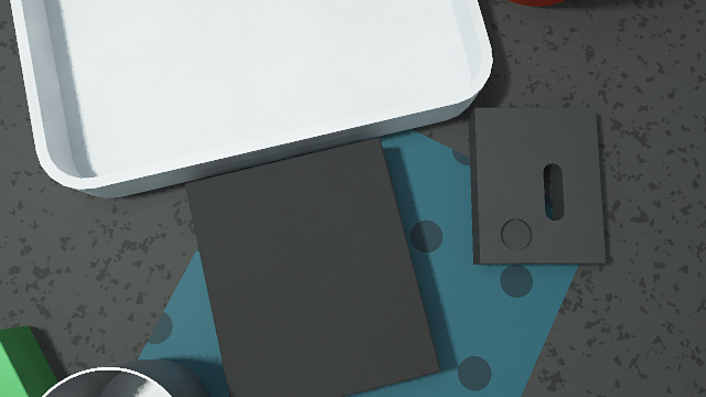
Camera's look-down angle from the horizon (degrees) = 82
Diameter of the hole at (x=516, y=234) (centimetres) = 1.8
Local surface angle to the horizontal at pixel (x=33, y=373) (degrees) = 90
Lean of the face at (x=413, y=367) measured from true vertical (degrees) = 90
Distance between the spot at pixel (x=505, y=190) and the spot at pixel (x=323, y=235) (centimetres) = 10.7
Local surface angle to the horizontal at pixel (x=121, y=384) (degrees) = 0
